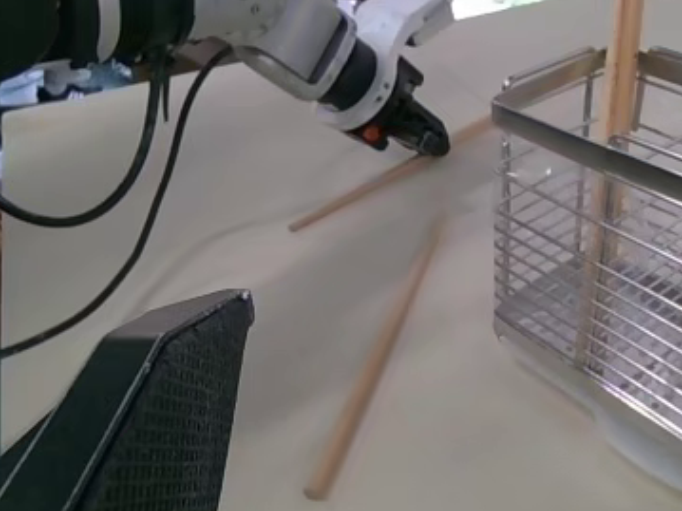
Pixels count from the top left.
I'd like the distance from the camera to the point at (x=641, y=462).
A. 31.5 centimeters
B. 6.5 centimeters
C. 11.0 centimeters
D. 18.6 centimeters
A.
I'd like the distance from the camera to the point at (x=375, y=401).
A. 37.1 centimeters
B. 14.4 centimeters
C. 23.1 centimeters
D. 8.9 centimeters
A.
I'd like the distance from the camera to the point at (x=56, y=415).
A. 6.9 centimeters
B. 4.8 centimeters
A.
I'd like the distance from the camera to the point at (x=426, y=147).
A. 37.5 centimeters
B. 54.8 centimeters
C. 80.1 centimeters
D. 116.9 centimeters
B.
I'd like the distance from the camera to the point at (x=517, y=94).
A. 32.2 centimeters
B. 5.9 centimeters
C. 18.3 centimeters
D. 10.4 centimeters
A.
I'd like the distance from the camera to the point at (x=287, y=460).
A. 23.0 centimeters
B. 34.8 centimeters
B.
